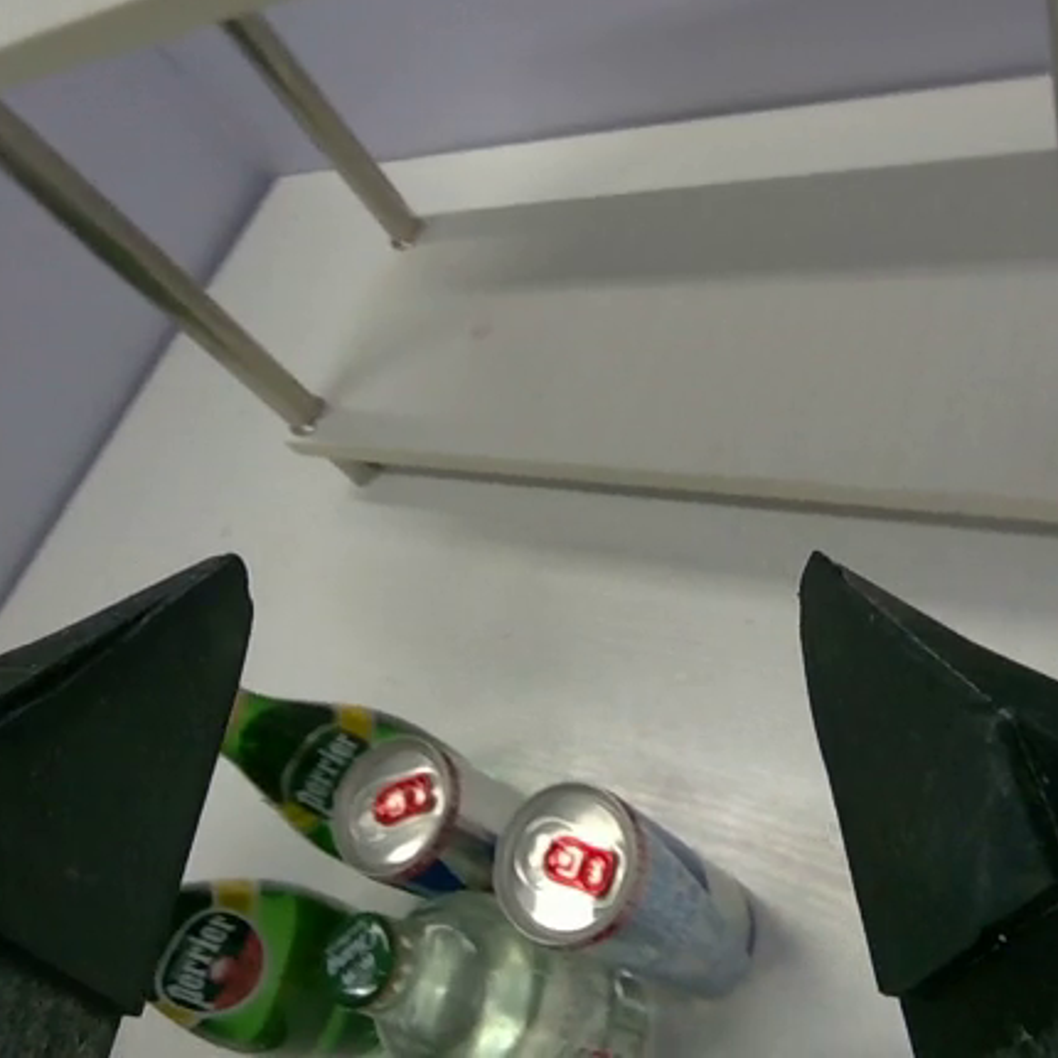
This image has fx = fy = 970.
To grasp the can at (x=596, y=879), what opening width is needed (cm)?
Approx. 4.6 centimeters

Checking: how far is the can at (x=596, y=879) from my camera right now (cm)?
Approx. 30.7 centimeters

